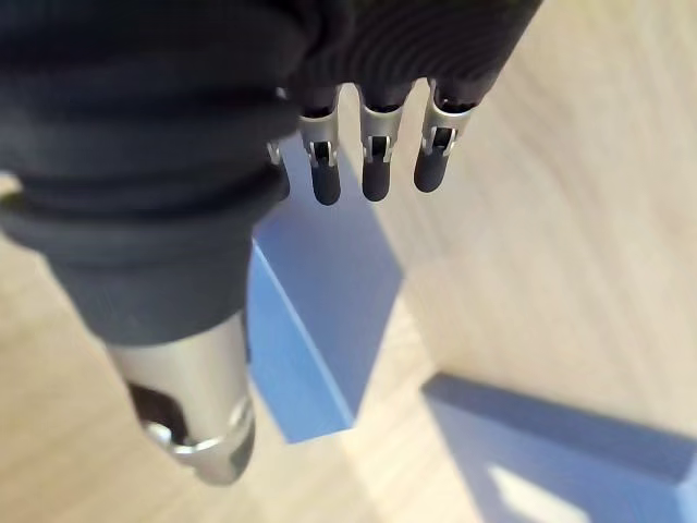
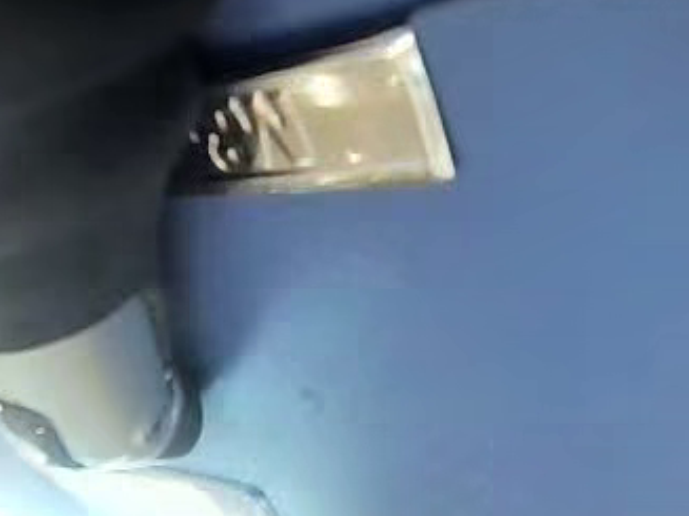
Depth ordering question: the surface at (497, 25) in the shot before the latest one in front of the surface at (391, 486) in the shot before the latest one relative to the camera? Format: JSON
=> {"answer": true}
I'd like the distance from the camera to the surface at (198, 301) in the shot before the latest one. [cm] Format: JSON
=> {"answer_cm": 5.5}
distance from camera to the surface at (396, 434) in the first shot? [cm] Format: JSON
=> {"answer_cm": 36.7}
